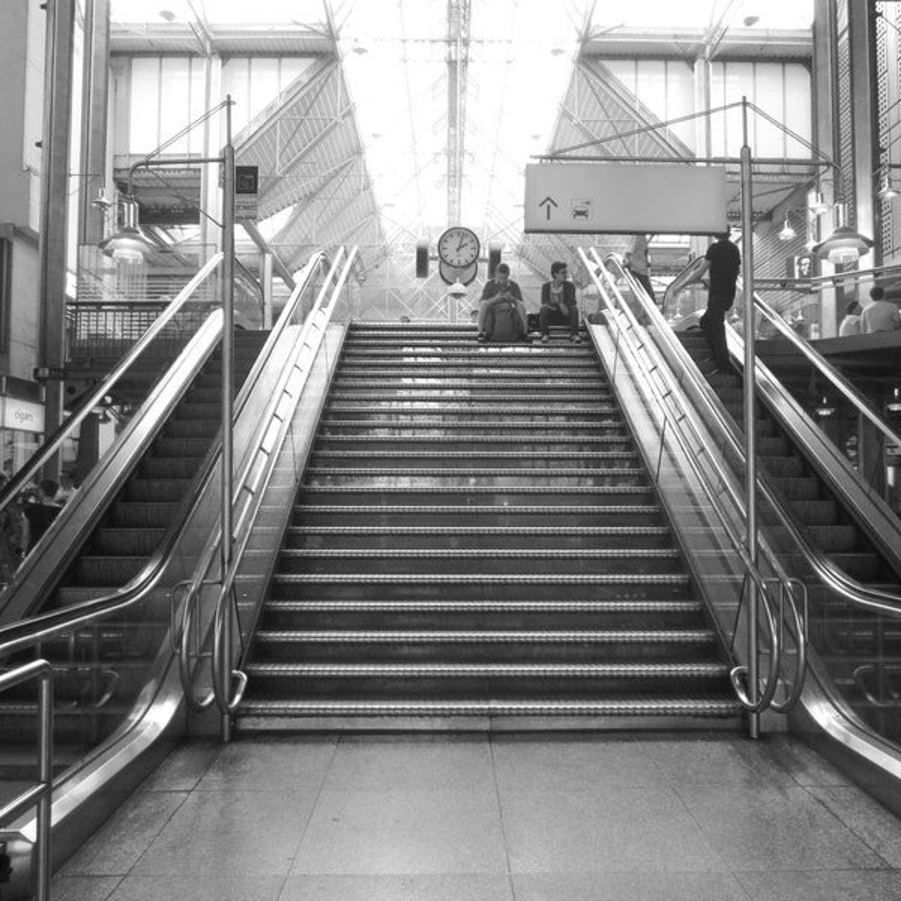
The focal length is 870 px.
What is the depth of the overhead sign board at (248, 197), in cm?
570.7
